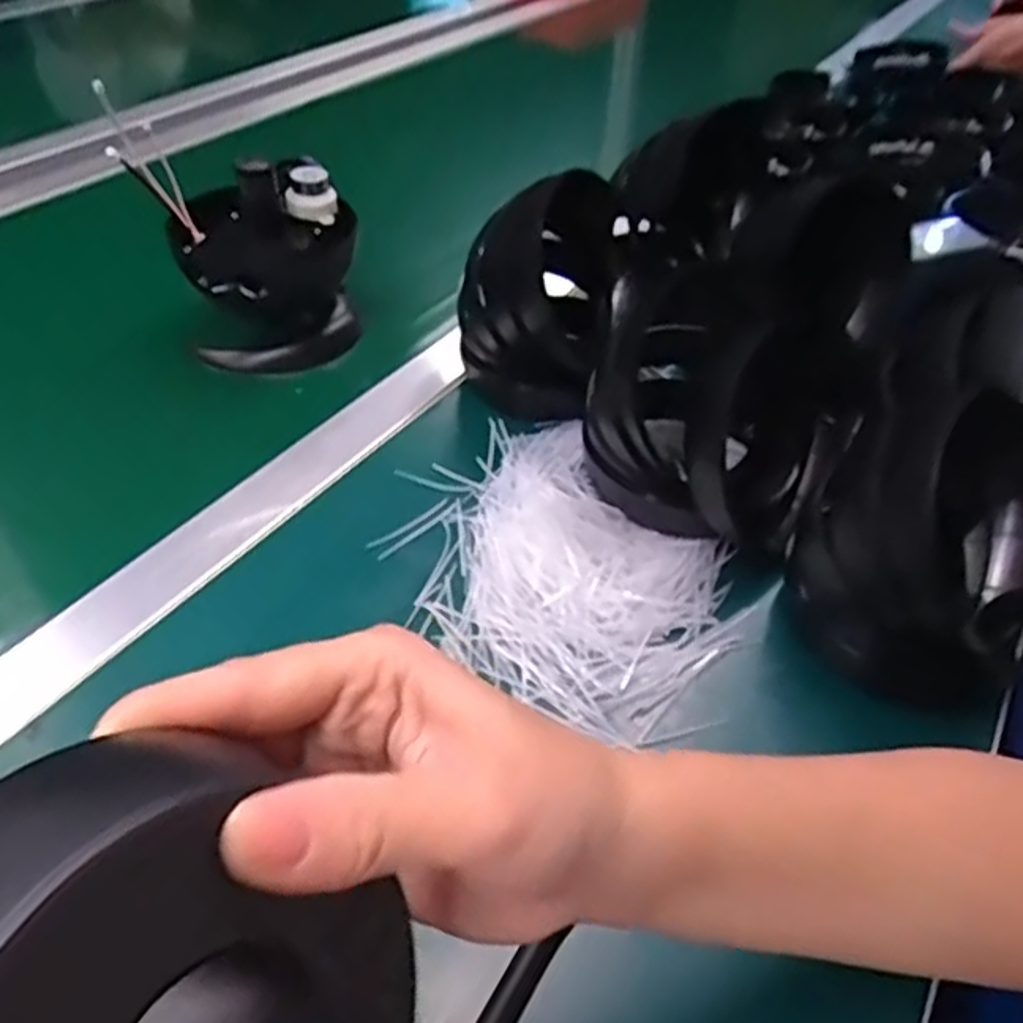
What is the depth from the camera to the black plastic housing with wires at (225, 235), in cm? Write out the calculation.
Opposite edges: (97, 78), (231, 371)
Real size parallel to the image plane ~ 21.5 cm
Size in the image = sqrt((231 - 97)**2 + (371 - 78)**2) = 322 px
Focal length ~ 880 px
Distance from the camera = focal length * real size / size in the image = 880 * 21.5 / 322 = 58.8 cm
